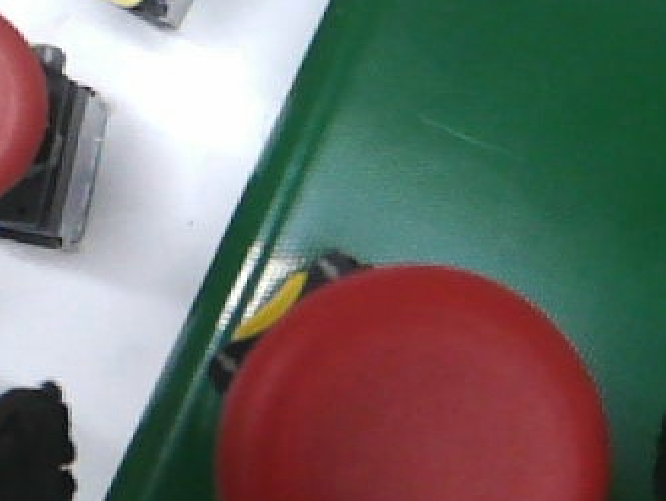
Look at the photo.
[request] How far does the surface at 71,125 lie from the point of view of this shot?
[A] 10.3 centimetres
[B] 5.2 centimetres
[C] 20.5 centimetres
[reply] [C] 20.5 centimetres
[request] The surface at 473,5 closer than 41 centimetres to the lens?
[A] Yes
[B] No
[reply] [A] Yes
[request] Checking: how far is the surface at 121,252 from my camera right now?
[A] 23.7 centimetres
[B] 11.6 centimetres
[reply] [A] 23.7 centimetres
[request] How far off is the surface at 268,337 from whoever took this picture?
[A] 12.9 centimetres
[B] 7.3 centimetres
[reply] [A] 12.9 centimetres
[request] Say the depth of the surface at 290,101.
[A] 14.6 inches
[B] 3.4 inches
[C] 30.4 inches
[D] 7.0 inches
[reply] [D] 7.0 inches
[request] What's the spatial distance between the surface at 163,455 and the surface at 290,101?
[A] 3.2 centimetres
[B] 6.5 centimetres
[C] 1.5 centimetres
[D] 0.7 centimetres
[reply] [B] 6.5 centimetres
